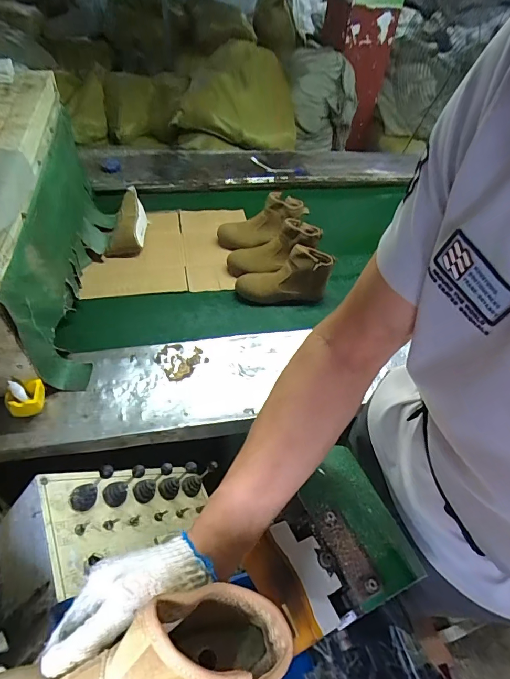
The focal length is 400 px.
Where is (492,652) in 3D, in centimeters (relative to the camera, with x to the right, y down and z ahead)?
(69.4, 91.2, 117.6)

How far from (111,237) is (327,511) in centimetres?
106.1

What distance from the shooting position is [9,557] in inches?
25.06

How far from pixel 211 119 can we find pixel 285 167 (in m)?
0.636

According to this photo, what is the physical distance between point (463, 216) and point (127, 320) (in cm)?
97.0

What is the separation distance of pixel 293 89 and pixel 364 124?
60.9cm

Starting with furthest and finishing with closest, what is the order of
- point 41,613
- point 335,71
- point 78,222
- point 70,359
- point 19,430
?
point 335,71
point 78,222
point 70,359
point 19,430
point 41,613

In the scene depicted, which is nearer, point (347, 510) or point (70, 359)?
point (347, 510)

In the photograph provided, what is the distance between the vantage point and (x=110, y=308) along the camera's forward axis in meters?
1.105

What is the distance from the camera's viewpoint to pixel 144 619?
0.234 meters

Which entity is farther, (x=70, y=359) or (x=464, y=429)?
(x=70, y=359)

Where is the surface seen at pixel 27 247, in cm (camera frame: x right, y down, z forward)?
(-45.8, -18.5, 81.2)

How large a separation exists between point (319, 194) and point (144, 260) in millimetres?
712

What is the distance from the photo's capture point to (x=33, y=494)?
62.9 centimetres

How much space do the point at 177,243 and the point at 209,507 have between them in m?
1.068

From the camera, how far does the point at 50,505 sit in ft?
2.027

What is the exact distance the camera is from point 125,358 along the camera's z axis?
936 mm

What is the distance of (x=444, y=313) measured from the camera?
295mm

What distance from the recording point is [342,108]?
2271 mm

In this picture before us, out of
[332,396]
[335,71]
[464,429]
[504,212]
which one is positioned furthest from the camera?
[335,71]

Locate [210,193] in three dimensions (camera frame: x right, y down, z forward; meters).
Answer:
(-0.163, -0.531, 1.461)

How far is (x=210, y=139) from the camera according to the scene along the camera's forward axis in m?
1.990

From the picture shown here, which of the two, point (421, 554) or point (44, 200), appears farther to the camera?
point (44, 200)
